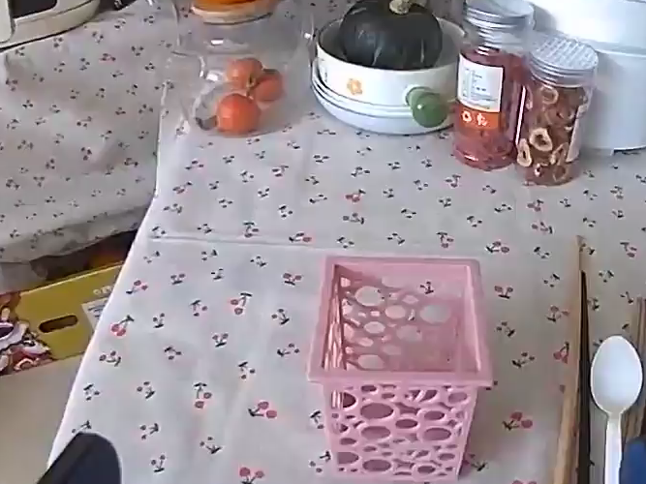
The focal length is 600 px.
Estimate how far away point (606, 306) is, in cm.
40.2
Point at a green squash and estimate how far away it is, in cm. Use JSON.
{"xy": [384, 31], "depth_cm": 51.4}
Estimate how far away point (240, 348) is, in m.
0.375
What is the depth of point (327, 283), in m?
0.281
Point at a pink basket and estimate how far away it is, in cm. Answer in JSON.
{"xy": [406, 407], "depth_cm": 26.1}
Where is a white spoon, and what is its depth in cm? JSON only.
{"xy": [616, 363], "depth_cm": 34.5}
